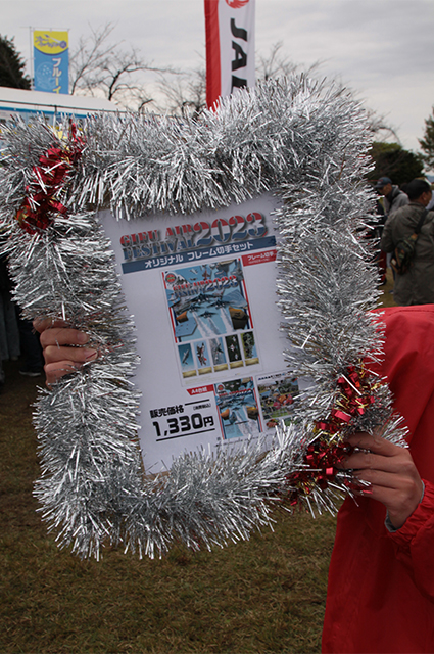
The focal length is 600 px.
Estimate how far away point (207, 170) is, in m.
0.681
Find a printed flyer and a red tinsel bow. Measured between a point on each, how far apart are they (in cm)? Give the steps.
Printed flyer: at (204, 326), depth ~ 72.1 cm
Red tinsel bow: at (333, 432), depth ~ 67.2 cm
Difference in the image plane ~ 18.8 cm
Depth difference = 72.1 - 67.2 = 4.9 cm
Distance = sqrt(difference in the image plane**2 + depth difference**2) = sqrt(18.8**2 + 4.9**2) = 19.4 cm
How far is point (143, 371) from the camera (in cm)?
72.6
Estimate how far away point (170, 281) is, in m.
0.718
